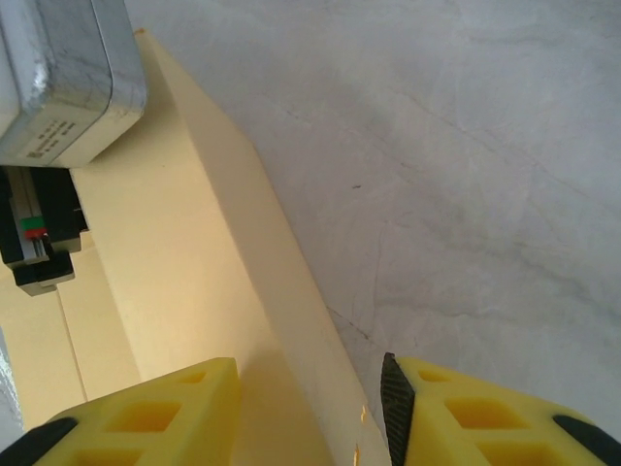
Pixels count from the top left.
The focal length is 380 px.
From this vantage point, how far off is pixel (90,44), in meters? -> ~0.079 m
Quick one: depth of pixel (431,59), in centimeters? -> ~20.2 cm
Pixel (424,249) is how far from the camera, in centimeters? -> ~18.8 cm
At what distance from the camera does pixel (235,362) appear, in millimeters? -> ~89 mm
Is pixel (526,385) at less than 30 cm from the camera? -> Yes
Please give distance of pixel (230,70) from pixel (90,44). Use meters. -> ~0.160 m
